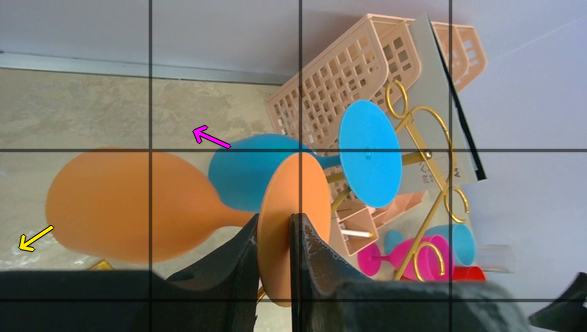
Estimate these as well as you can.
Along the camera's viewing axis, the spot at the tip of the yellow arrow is 346 mm out.
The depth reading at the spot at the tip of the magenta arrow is 495 mm.
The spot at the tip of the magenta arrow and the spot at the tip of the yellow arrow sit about 264 mm from each other.
